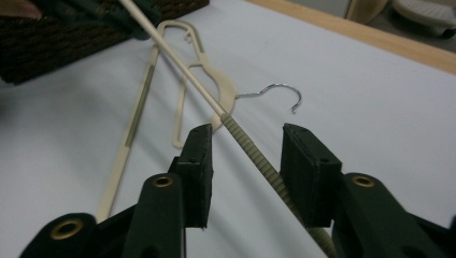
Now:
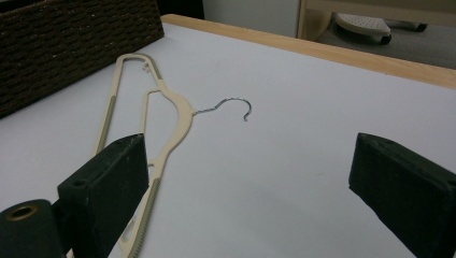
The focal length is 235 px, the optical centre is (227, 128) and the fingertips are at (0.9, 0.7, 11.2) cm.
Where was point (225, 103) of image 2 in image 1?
[272, 89]
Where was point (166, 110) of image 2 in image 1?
[206, 88]
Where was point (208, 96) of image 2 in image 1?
[252, 78]
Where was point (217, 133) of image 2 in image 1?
[261, 123]
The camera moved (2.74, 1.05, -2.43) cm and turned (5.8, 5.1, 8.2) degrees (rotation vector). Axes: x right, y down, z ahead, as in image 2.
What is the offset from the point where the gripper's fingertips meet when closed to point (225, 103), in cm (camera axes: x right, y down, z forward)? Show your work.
Match in image 1: (272, 89)
Lens distortion: small
Without the rotation = (272, 89) rotated by (-5.8, -5.1, -8.2) degrees = (246, 109)
Shift in x = 246 - 225 = 21 px
Pixels from centre = 246 - 227 = 19 px
Depth = (focal length * move right - pixels from centre * move ahead) / shift = (235 * 2.74 - 19 * (-2.43)) / 21 = (643.9 - (-46.17)) / 21 = 690.07 / 21 = 32.9 cm
Right of the camera = (x - centre x) * depth / focal length = (225 - 227) * 32.9 / 235 = -0.3 cm
Down from the camera = (y - centre y) * depth / focal length = (103 - 128) * 32.9 / 235 = -3.5 cm
Offset = (right, down, depth) - fingertips = (-0.3, -3.5, 32.9) - (0.9, 0.7, 11.2) = (-1.2, -4.2, 21.7) cm
Between the fingers? no
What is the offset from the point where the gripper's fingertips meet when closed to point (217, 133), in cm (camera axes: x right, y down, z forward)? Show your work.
Match in image 1: (261, 123)
Lens distortion: small
Without the rotation = (261, 123) rotated by (-5.8, -5.1, -8.2) degrees = (241, 143)
Shift in x = 241 - 217 = 24 px
Pixels from centre = 241 - 227 = 14 px
Depth = (focal length * move right - pixels from centre * move ahead) / shift = (235 * 2.74 - 14 * (-2.43)) / 24 = (643.9 - (-34.02)) / 24 = 677.92 / 24 = 28.2 cm
Right of the camera = (x - centre x) * depth / focal length = (217 - 227) * 28.2 / 235 = -1.2 cm
Down from the camera = (y - centre y) * depth / focal length = (133 - 128) * 28.2 / 235 = 0.6 cm
Offset = (right, down, depth) - fingertips = (-1.2, 0.6, 28.2) - (0.9, 0.7, 11.2) = (-2.1, -0.1, 17.0) cm
Between the fingers? no
